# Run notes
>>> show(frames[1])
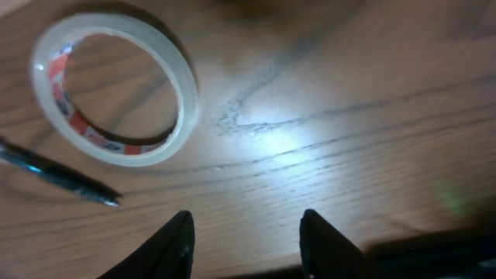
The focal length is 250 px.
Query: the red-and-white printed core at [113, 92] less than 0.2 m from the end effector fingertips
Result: Yes.
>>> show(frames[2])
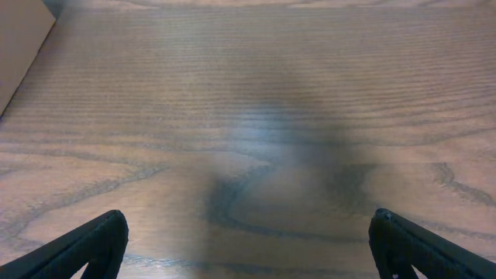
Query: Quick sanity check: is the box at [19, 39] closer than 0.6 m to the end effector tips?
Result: Yes.
